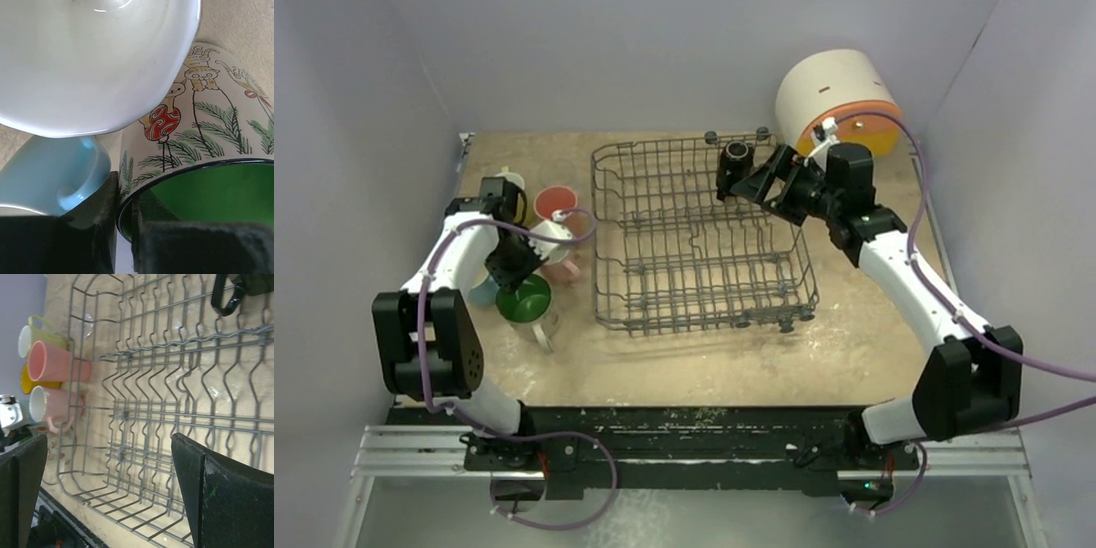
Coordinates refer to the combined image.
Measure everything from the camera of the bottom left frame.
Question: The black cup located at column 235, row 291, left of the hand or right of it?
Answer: Right.

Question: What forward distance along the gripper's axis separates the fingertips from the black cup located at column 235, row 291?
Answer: 21.6 cm.

